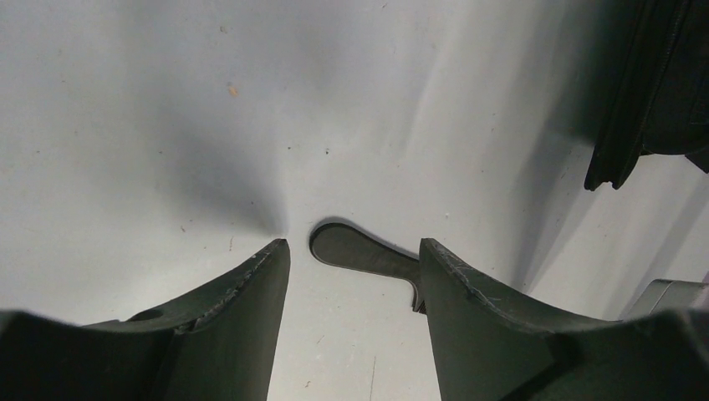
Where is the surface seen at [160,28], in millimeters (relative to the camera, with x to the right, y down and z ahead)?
(-59, -52, 107)

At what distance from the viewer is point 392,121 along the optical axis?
16.3 centimetres

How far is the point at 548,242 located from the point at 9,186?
310 millimetres

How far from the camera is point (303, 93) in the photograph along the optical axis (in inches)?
5.40

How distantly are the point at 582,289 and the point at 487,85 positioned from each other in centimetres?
27.5

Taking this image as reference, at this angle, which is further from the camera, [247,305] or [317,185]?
[317,185]

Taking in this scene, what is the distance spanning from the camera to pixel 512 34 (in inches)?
7.12

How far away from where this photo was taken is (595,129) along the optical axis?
0.255 m

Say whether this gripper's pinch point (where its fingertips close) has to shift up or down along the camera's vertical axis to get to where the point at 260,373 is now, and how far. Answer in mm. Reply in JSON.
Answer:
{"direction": "down", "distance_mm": 30}

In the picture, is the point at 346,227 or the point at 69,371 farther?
the point at 346,227

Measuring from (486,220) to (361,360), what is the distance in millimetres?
116

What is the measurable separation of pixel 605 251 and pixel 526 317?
0.356m

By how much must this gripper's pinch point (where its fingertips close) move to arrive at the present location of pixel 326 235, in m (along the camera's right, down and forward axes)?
(-0.013, -0.003, 0.018)

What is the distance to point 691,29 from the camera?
0.253 metres

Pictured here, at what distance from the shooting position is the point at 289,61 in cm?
13.0

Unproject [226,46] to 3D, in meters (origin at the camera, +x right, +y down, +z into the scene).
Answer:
(-0.043, -0.051, 0.118)

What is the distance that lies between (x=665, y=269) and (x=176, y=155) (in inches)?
23.93

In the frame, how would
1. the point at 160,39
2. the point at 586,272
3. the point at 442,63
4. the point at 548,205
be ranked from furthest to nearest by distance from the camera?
the point at 586,272
the point at 548,205
the point at 442,63
the point at 160,39

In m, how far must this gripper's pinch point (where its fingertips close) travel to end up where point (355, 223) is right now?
0.027

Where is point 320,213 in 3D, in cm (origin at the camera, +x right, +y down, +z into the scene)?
(-1.6, 0.6, 16.2)

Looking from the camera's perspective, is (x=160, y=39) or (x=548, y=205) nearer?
(x=160, y=39)

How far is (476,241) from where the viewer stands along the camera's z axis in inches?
9.12

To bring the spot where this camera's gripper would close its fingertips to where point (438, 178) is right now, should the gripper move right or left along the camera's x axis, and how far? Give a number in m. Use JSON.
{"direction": "right", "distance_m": 0.045}

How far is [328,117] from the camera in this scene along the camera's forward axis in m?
0.146

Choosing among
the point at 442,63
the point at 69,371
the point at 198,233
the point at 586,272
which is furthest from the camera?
the point at 586,272

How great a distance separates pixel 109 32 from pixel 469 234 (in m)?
0.199

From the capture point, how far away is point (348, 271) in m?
0.184
